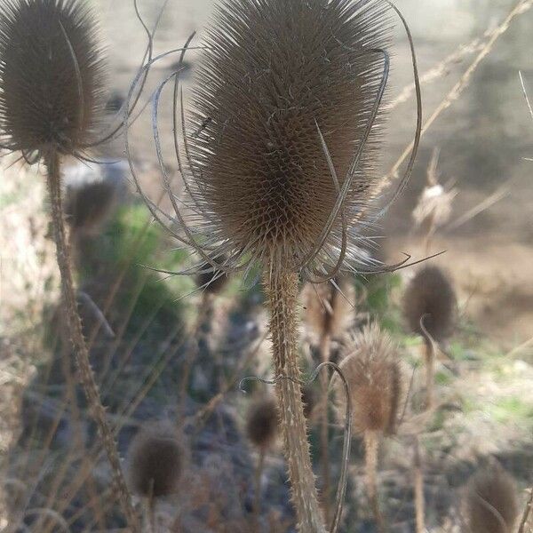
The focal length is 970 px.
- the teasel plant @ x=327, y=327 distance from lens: 0.651 meters
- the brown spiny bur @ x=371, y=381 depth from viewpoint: 0.560 meters
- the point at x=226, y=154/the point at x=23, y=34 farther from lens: The point at x=23, y=34
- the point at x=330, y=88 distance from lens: 0.438 meters
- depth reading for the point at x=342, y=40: 0.437 meters
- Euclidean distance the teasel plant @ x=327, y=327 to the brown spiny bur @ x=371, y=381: 0.097 meters
